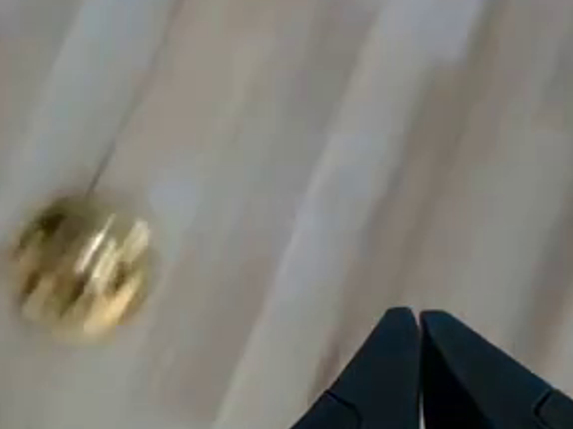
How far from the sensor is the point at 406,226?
299 mm

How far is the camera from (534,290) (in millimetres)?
289

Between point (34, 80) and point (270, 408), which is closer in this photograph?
point (270, 408)

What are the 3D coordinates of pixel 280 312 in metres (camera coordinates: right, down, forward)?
(-0.002, 0.045, 0.302)

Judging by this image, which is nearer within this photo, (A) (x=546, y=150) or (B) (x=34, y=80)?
(A) (x=546, y=150)

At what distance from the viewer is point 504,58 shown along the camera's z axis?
302 mm

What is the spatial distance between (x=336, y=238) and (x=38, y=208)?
0.140 meters

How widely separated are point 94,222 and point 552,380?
224mm

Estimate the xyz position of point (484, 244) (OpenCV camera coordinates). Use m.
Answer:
(0.092, 0.014, 0.294)

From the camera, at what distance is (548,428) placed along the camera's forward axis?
0.063 m

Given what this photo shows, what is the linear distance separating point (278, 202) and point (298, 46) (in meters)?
0.075

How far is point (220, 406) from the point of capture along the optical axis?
0.988ft

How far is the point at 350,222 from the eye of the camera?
303 millimetres

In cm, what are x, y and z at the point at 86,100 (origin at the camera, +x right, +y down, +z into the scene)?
(-9.3, -5.4, 32.4)

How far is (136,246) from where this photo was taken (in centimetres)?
31.3

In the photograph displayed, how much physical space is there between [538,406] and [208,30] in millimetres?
282

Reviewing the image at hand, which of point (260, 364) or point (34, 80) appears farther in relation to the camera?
point (34, 80)

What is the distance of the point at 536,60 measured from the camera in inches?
11.80

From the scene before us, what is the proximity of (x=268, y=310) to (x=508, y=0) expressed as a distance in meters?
0.187

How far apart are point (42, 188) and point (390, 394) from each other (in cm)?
28.0

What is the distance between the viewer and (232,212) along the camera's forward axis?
0.310m
